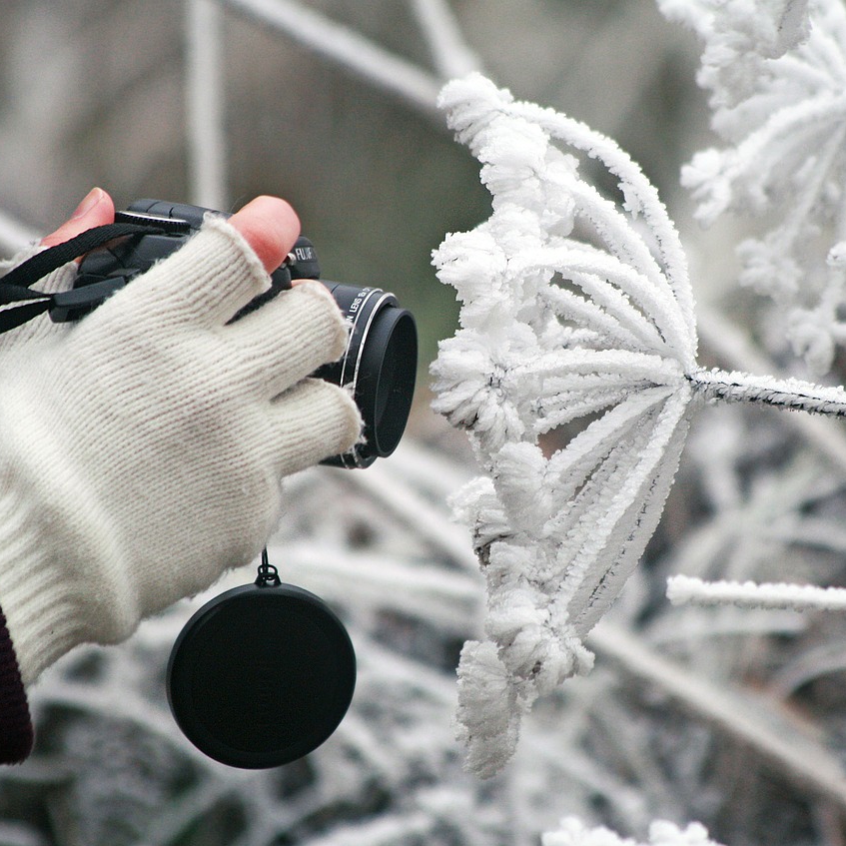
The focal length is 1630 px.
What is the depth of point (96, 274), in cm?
55.8
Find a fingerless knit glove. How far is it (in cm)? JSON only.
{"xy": [138, 444], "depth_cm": 53.1}
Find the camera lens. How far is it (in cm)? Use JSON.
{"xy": [375, 369], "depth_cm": 57.1}
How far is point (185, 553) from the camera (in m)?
0.550
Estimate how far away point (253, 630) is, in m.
0.575
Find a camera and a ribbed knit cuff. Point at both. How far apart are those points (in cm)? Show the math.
Camera: at (361, 306), depth ≈ 57.1 cm
Ribbed knit cuff: at (18, 568), depth ≈ 52.3 cm
Difference across the image ≈ 13.8 cm
Depth difference = 57.1 - 52.3 = 4.8 cm
Total distance = sqrt(difference across the image^2 + depth difference^2) = sqrt(13.8^2 + 4.8^2) = 14.6 cm
